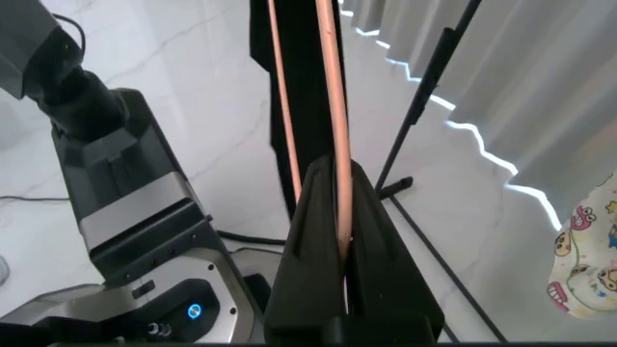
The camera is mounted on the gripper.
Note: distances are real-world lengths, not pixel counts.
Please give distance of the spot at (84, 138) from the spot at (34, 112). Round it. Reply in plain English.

The segment joining the spot at (84, 138) and the spot at (34, 112) has a length of 128 centimetres.

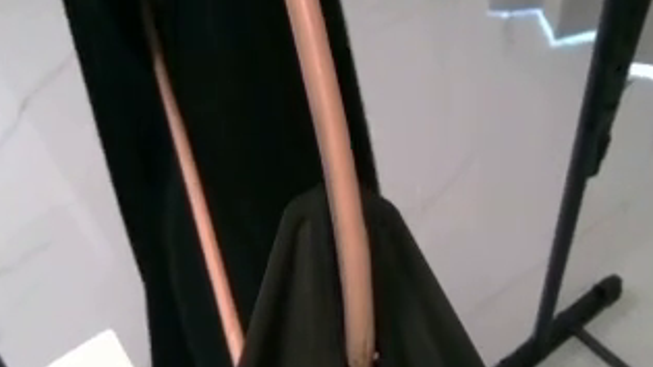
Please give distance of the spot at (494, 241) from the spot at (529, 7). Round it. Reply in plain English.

The segment joining the spot at (494, 241) and the spot at (529, 7) has a length of 66 centimetres.

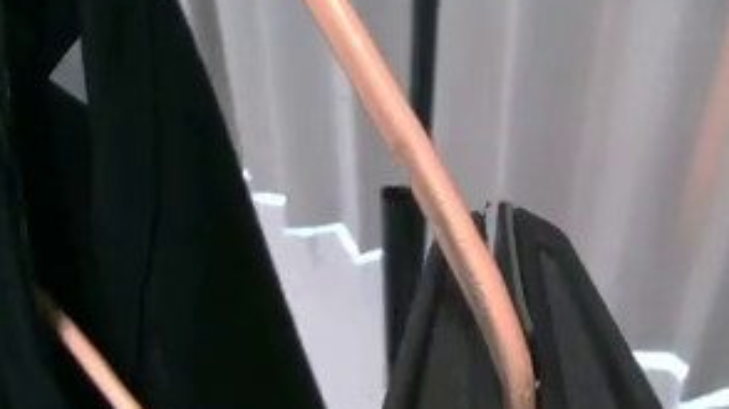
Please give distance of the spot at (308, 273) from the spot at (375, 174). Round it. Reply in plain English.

The segment joining the spot at (308, 273) and the spot at (375, 174) has a length of 28 centimetres.

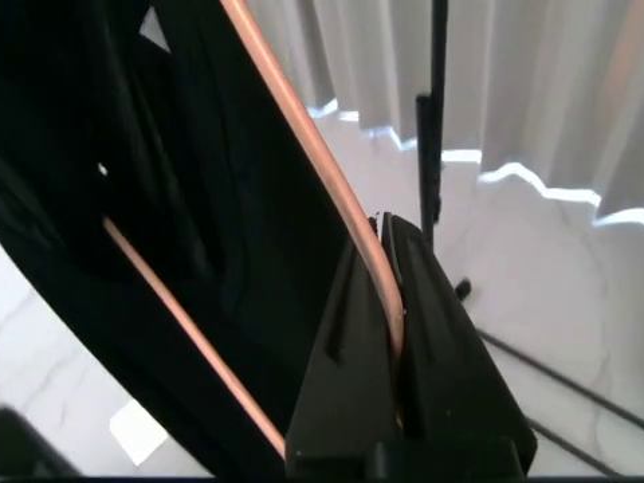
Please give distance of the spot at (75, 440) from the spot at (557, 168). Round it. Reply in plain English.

The segment joining the spot at (75, 440) and the spot at (557, 168) has a length of 155 centimetres.

